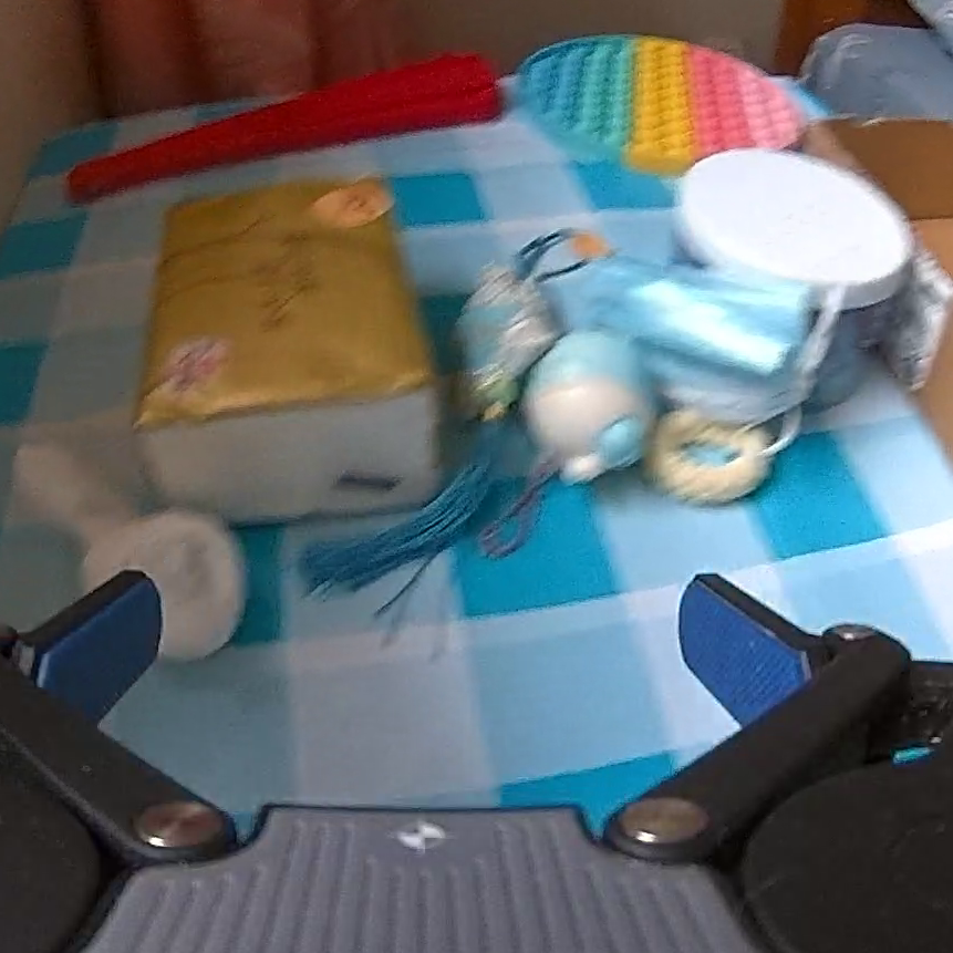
Shove the tissue pack @ (285,394) away from the red fan @ (451,89): does it go left or right in this picture? -> Left
Knock the red fan @ (451,89) into the tissue pack @ (285,394): which way does the tissue pack @ (285,394) go on camera, right or left? -> Left
Suppose the red fan @ (451,89) and the tissue pack @ (285,394) traded spots. Would the red fan @ (451,89) then be farther from the camera than the tissue pack @ (285,394)? -> No
